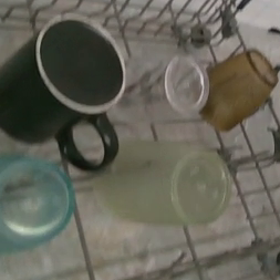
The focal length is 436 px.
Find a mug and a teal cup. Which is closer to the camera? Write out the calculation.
Mug: at (57, 80), depth ~ 31.7 cm
Teal cup: at (7, 204), depth ~ 28.5 cm
Depths: 28.5 < 31.7
Closer: teal cup
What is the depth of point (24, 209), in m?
0.286
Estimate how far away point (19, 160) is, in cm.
29.2
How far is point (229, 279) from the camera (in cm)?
47.2
